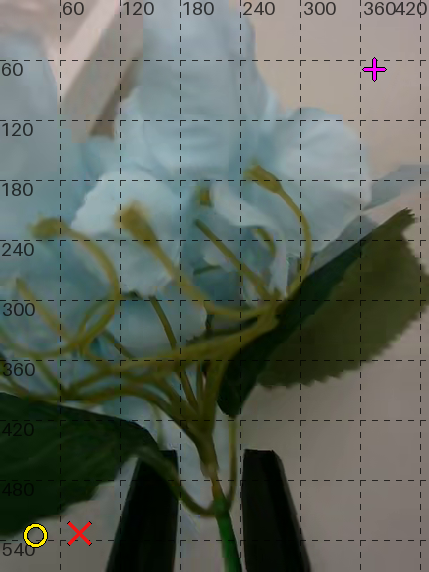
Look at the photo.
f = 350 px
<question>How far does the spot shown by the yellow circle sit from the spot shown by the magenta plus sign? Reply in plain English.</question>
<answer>10.3in</answer>
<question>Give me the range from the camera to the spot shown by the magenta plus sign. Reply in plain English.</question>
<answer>About 6.9in from the camera.</answer>
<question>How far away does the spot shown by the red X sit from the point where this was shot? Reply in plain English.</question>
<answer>Roughly 5.3in from the viewpoint.</answer>
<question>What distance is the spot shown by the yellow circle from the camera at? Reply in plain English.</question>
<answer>I'd say 5.4in.</answer>
